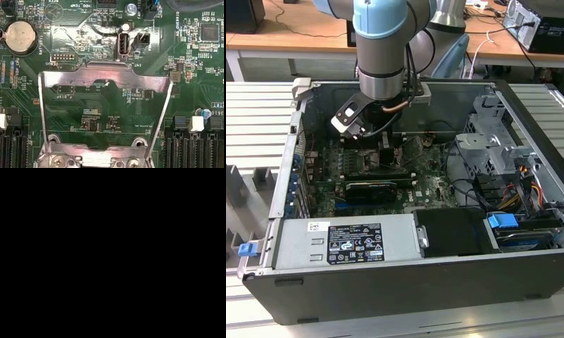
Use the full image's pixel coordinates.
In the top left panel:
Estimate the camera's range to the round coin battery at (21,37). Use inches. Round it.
Somewhere near 6 in.
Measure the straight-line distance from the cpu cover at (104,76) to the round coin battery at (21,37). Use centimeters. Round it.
I get 6 cm.
